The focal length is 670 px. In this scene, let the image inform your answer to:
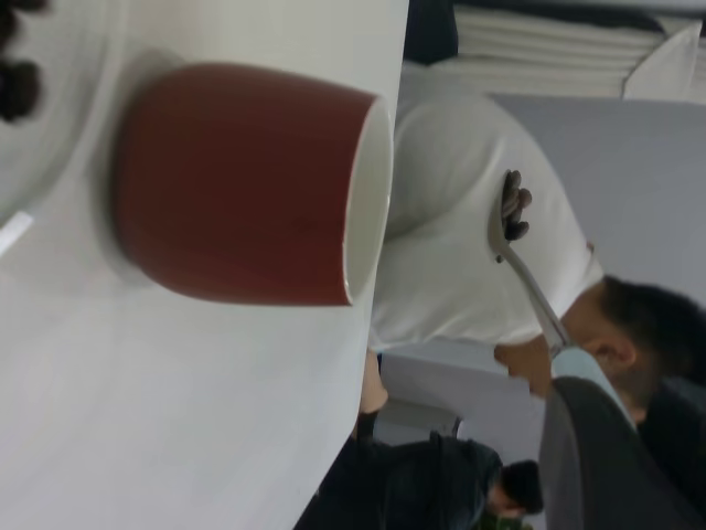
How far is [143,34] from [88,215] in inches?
2.79

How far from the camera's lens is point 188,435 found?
339 mm

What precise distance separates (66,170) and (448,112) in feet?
2.155

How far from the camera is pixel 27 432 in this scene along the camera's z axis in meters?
0.218

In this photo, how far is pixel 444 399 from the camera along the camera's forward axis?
113.03 inches

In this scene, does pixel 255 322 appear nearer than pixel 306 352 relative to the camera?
Yes

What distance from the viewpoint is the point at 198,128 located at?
225 mm

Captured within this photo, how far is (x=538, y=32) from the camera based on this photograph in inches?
46.42

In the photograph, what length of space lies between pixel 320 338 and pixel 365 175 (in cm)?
30.9

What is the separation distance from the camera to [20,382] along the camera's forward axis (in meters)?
0.211

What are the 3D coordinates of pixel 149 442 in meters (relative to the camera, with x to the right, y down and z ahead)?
(-0.093, 0.075, 0.300)

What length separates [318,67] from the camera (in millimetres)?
451

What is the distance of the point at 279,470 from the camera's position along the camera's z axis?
1.659ft

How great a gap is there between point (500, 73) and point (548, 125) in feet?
0.546

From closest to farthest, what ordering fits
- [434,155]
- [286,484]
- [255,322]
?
[255,322] → [286,484] → [434,155]

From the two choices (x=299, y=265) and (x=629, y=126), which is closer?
(x=299, y=265)

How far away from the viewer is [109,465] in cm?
27.1

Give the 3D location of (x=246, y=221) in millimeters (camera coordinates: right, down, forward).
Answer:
(-37, -17, 220)

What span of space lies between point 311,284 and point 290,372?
0.906ft

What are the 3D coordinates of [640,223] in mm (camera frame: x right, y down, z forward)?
(557, -99, 1357)

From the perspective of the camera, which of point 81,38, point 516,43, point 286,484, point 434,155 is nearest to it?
point 81,38

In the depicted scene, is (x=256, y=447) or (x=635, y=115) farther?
(x=635, y=115)

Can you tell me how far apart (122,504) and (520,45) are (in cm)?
110.4
